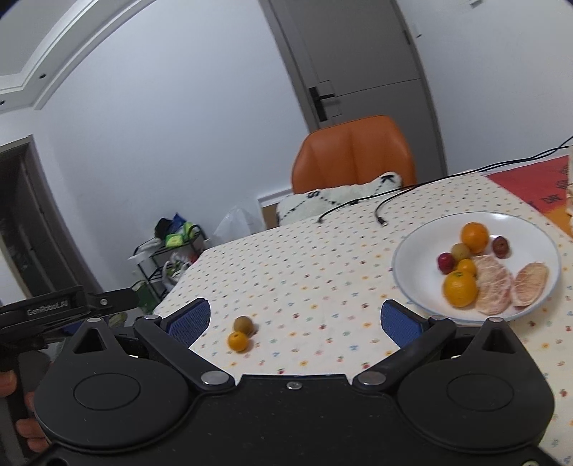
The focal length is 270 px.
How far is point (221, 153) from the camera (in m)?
1.767
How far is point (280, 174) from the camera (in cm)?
180.3
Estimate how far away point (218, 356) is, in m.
0.307
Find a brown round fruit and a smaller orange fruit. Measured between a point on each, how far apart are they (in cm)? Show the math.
Brown round fruit: pixel (243, 324), depth ~ 32.2 cm
Smaller orange fruit: pixel (237, 340), depth ~ 29.8 cm
Difference in the image plane ~ 1.3 cm
Depth difference = 32.2 - 29.8 = 2.4 cm
Total distance = sqrt(difference in the image plane**2 + depth difference**2) = sqrt(1.3**2 + 2.4**2) = 2.7 cm
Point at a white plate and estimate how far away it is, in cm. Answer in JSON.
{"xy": [418, 277], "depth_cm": 29.2}
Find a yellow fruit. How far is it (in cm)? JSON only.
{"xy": [460, 287], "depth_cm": 22.4}
